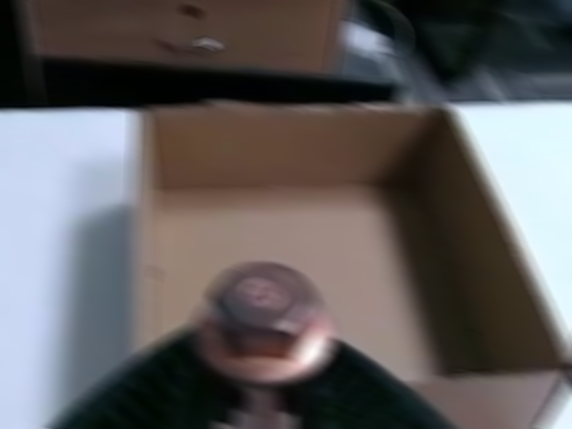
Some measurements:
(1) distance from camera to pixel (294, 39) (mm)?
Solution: 1252 millimetres
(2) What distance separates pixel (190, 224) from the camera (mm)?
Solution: 373 millimetres
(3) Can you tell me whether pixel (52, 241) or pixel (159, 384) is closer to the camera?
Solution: Pixel (159, 384)
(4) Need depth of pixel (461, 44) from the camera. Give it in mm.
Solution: 1924 millimetres
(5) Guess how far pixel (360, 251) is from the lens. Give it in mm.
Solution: 368 millimetres
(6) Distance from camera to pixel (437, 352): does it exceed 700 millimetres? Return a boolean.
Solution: False
